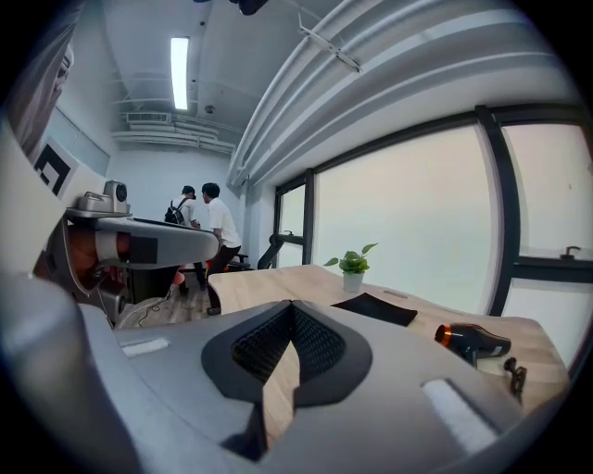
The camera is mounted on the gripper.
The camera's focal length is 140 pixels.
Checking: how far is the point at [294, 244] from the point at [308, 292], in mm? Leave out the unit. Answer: 1314
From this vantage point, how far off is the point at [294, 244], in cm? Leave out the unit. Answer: 192.3
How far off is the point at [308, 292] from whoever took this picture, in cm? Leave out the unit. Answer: 61.6
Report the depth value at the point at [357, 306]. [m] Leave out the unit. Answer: 0.464
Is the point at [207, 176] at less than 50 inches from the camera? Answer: no
